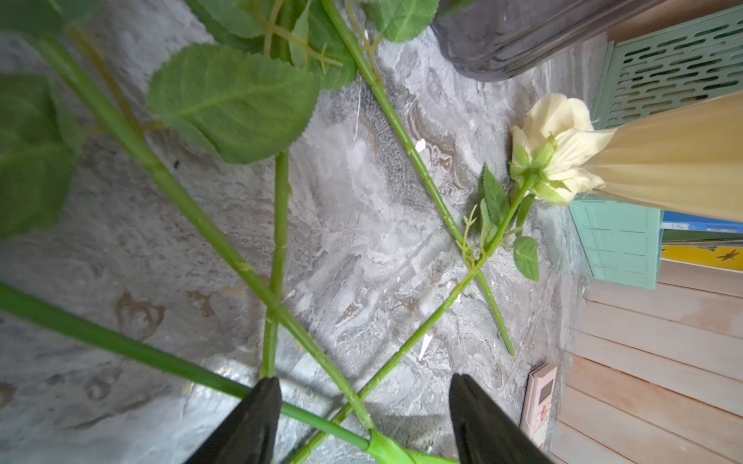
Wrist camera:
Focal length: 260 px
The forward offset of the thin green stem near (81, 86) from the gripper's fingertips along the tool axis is 1 cm.
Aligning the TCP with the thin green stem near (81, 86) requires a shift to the left.
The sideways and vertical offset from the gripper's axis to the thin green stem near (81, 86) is 7 cm left and 9 cm up.
